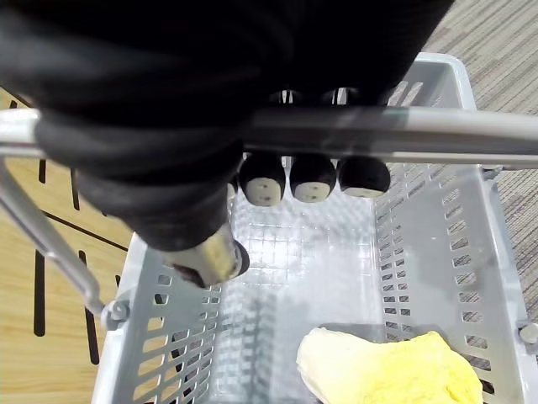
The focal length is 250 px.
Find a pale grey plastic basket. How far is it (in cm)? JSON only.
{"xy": [409, 263], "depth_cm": 27.6}
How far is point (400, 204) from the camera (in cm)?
29.8
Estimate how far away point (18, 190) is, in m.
0.096
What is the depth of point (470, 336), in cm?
19.2
